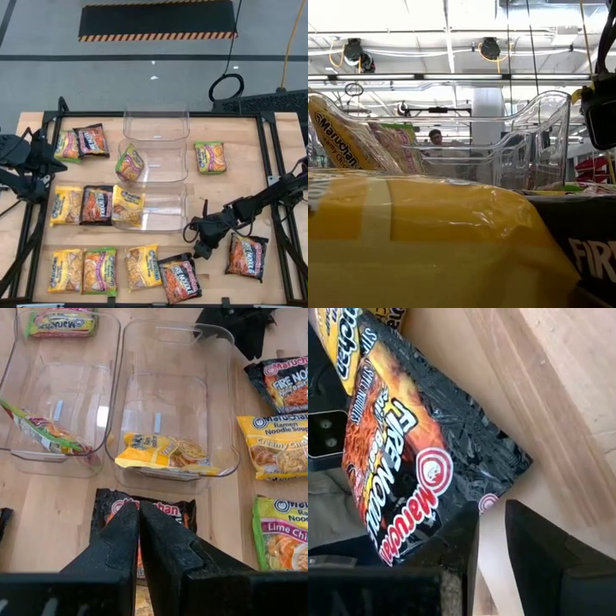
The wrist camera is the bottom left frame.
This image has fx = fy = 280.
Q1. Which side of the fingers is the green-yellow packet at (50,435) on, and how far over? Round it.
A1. left by 9 centimeters

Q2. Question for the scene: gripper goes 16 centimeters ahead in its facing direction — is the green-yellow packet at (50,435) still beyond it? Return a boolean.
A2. true

